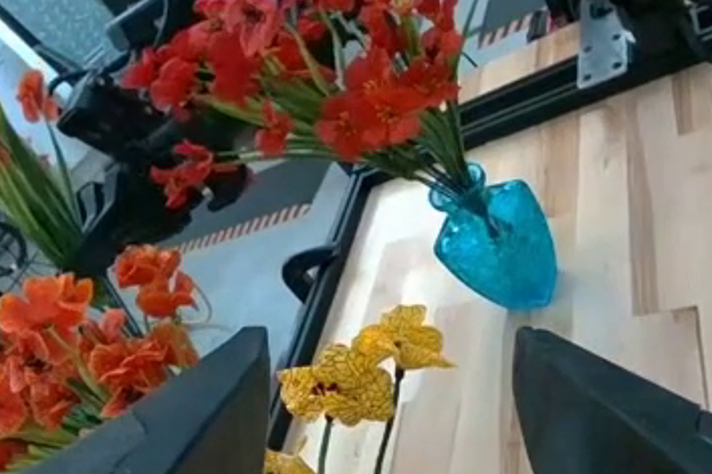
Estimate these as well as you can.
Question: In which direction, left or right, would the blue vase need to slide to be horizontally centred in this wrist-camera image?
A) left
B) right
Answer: A) left

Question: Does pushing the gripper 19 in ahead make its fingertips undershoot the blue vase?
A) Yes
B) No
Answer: B) No

